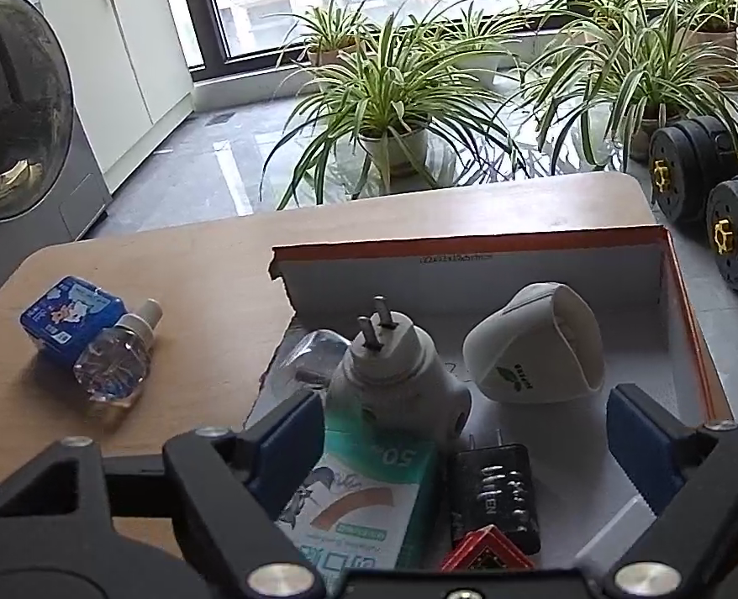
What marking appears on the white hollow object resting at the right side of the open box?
A dark leaf design
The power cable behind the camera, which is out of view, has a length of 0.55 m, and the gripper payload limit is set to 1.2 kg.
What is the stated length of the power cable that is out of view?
The stated length of the power cable is 0.55 m.
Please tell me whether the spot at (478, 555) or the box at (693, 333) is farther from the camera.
The box at (693, 333)
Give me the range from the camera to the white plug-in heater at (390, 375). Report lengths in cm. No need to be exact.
25 cm
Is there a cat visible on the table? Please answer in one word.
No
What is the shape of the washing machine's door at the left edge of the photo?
The door has a rounded, circular shape.
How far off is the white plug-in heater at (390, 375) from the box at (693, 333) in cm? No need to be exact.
13 cm
